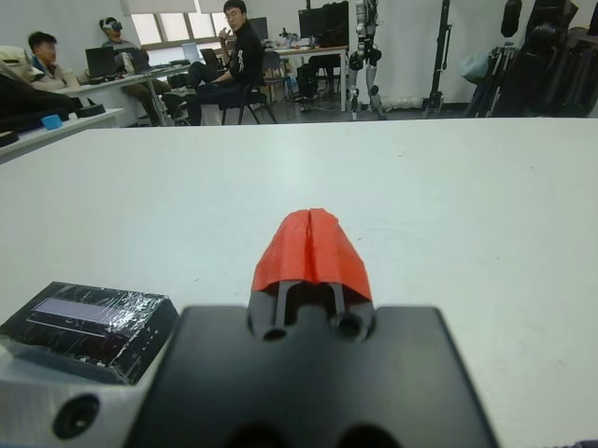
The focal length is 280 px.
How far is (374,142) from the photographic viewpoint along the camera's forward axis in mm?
499

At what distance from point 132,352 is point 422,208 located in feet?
0.94

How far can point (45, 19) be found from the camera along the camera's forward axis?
2193 millimetres

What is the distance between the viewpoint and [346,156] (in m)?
0.46

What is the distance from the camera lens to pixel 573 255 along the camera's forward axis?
22.4 cm

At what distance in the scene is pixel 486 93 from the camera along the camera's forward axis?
6.736 feet

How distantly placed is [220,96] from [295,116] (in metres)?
0.97

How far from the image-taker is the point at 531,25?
121.2 cm

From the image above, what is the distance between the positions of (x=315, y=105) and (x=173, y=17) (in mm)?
2067

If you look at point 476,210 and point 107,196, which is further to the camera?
point 107,196

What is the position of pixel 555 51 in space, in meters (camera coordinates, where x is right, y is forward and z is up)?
(1.128, 1.224, 0.868)

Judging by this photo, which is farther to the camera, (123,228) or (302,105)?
(302,105)

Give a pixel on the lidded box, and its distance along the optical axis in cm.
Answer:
(89, 327), 17.9 cm

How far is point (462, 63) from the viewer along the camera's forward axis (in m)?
2.38

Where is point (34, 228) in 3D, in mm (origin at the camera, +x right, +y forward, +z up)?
(-353, 353, 18)

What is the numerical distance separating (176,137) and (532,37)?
1568 mm

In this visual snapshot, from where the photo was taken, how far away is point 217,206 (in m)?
0.35

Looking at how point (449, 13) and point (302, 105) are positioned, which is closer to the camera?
point (449, 13)
